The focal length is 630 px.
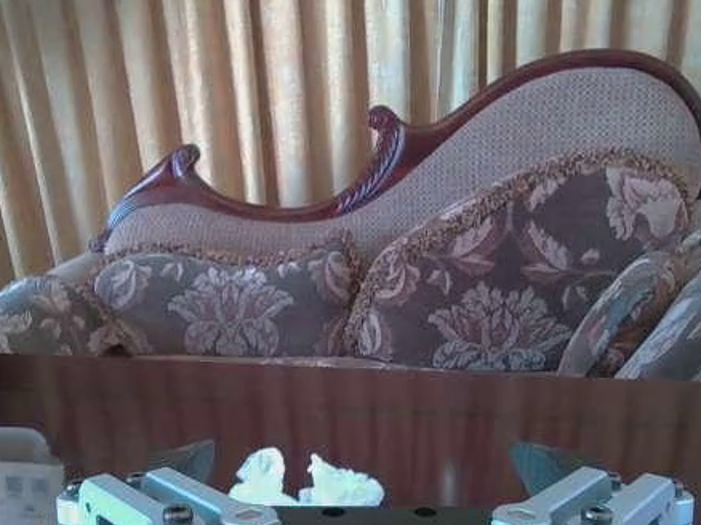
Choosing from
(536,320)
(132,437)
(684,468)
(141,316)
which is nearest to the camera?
(684,468)

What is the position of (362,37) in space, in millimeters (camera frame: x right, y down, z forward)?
(39, -753, 2160)

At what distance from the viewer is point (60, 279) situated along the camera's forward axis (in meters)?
1.641

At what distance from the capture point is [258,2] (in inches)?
85.77

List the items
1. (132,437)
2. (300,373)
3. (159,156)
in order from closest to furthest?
(132,437), (300,373), (159,156)

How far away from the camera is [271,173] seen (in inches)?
92.57

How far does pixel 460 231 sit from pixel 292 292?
434mm

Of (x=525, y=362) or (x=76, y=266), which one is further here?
(x=76, y=266)

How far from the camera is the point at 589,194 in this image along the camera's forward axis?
1367 millimetres

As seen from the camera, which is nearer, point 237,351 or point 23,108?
point 237,351

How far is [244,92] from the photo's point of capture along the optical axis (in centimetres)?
226.0

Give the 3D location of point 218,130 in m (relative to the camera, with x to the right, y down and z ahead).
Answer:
(-0.484, -0.482, 2.321)

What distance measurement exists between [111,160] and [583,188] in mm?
1805

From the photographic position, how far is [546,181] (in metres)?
1.396

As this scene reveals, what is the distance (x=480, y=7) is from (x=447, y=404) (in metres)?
1.843

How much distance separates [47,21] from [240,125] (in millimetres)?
806

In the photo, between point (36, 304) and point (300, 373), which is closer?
point (300, 373)

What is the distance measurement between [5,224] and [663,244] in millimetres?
2392

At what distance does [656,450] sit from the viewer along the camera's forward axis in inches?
17.25

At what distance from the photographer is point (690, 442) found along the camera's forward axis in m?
0.445

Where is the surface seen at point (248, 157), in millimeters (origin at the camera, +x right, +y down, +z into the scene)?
(-373, -382, 2321)

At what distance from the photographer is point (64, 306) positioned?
1548mm

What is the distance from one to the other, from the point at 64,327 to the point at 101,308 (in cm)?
11.8
